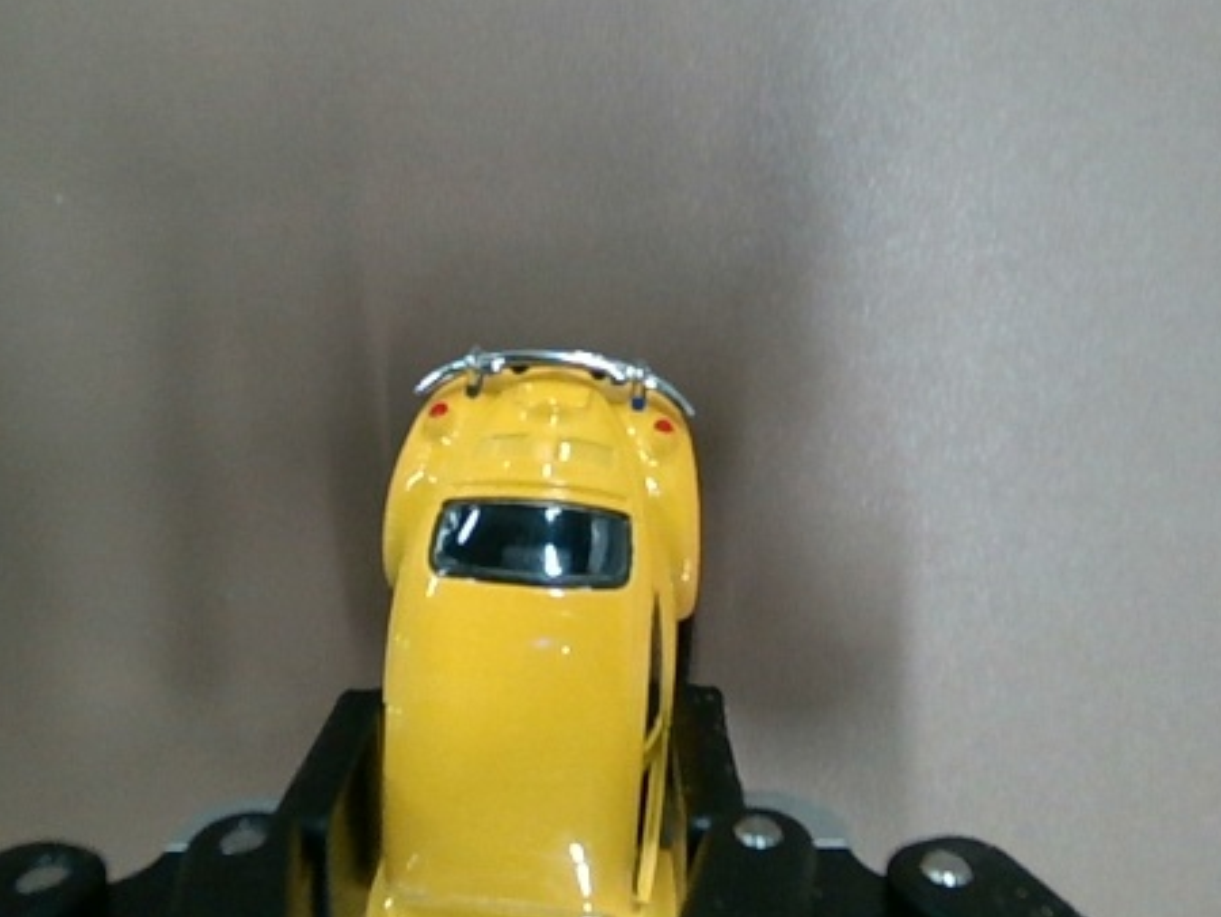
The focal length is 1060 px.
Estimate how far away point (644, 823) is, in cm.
13.5
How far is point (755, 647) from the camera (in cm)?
16.4
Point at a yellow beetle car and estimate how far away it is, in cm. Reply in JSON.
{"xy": [544, 484], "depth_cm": 13.4}
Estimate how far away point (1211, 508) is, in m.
0.156
